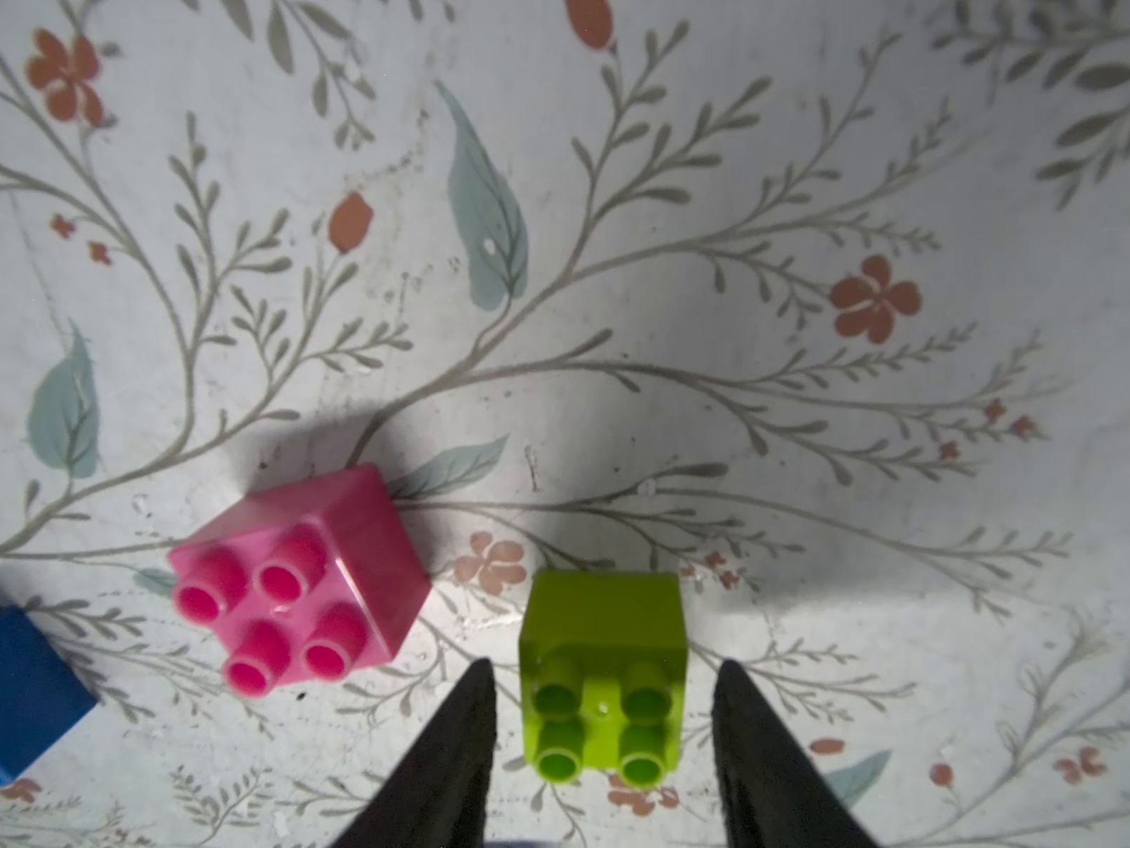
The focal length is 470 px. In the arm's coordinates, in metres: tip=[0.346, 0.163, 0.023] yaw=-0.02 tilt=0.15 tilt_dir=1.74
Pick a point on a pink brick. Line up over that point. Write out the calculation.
Pink brick: at (298, 580)
Where the gripper would land: (614, 686)
Error right in the picture ≈ -0.053 m
Error up in the picture ≈ 0.029 m
Picture right, in the arm's axes = (cos(yaw), sin(yaw)) = (cos(-0.02), sin(-0.02)) = (1.000, -0.020)
Picture up, in the arm's axes = (-sin(yaw), cos(yaw)) = (0.020, 1.000)
Move = error right × picture right + error up × picture up = -0.053 × (1.000, -0.020) + 0.029 × (0.020, 1.000) = (-0.052, 0.030) m
Goal = tip + move = (0.346, 0.163) + (-0.052, 0.030) = (0.294, 0.193) m
Length of the move = √((-0.052)² + 0.030²) = 0.060 m
Lined up to begin with (within 0.02 m)? 0.060 ≥ 0.02, so no
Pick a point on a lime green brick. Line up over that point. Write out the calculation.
Lime green brick: at (603, 631)
Where the gripper would land: (614, 686)
Error right in the picture ≈ -0.002 m
Error up in the picture ≈ 0.014 m
Picture right, in the arm's axes = (cos(yaw), sin(yaw)) = (cos(-0.02), sin(-0.02)) = (1.000, -0.020)
Picture up, in the arm's axes = (-sin(yaw), cos(yaw)) = (0.020, 1.000)
Move = error right × picture right + error up × picture up = -0.002 × (1.000, -0.020) + 0.014 × (0.020, 1.000) = (-0.002, 0.014) m
Goal = tip + move = (0.346, 0.163) + (-0.002, 0.014) = (0.344, 0.177) m
Length of the move = √((-0.002)² + 0.014²) = 0.014 m
Lined up to begin with (within 0.02 m)? 0.014 < 0.02, so yes
